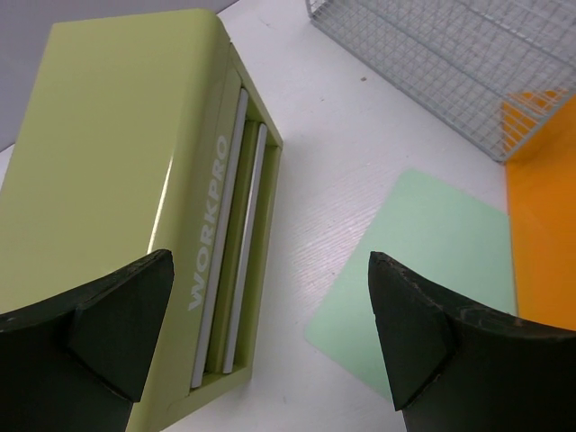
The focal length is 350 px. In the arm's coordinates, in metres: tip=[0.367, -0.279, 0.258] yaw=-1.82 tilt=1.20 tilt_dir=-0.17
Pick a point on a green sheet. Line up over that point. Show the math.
Green sheet: pixel (451, 238)
Going straight down, the gripper lands at: (322, 302)
Gap right in the image ~ 0.136 m
Gap up in the image ~ 0.061 m
Image right, in the arm's axes = (cos(yaw), sin(yaw)) = (cos(-1.82), sin(-1.82)) = (-0.247, -0.969)
Image up, in the arm's axes = (-sin(yaw), cos(yaw)) = (0.969, -0.247)
Move = gap right * image right + gap up * image up = 0.136 * (-0.247, -0.969) + 0.061 * (0.969, -0.247) = (0.026, -0.147) m
Goal = tip + move = (0.367, -0.279) + (0.026, -0.147) = (0.393, -0.426) m
Distance to move = sqrt(0.026**2 + (-0.147)**2) = 0.149 m
Lined up to begin with (within 0.02 m)? 0.149 >= 0.02, so no
